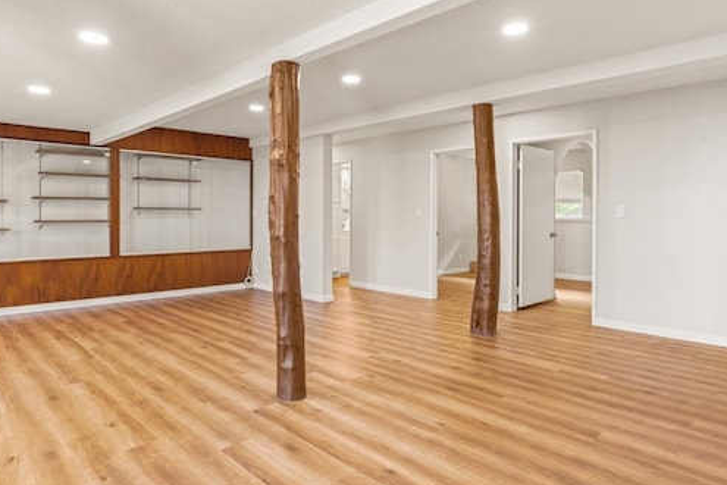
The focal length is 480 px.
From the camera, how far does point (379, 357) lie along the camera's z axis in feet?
13.5

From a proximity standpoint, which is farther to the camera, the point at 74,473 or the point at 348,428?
the point at 348,428

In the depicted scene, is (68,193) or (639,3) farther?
(68,193)

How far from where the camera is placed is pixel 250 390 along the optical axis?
338 centimetres

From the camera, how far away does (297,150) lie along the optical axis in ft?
10.6

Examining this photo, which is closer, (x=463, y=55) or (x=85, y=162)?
(x=463, y=55)

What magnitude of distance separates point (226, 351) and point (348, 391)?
1464 mm

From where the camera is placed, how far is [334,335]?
4.85m

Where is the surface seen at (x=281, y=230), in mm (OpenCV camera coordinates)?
(-551, -87, 3205)

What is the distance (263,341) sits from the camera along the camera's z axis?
183 inches

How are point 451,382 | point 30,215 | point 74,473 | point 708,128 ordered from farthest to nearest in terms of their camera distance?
point 30,215
point 708,128
point 451,382
point 74,473

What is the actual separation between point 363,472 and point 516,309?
4167 mm

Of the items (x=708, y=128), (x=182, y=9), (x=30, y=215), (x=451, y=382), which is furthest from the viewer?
(x=30, y=215)

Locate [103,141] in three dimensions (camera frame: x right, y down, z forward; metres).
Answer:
(-3.49, -1.35, 6.32)

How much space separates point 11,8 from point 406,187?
5263 mm

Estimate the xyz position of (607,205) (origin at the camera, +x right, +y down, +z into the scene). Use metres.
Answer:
(2.61, -0.41, 5.20)

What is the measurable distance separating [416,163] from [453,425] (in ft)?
15.6

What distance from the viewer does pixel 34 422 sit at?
283 cm

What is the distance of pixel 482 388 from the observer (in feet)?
11.1

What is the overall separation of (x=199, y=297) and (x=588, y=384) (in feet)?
17.7

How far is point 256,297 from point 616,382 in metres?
4.92

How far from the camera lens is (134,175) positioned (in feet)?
23.1

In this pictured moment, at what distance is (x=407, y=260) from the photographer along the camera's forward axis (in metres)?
7.19
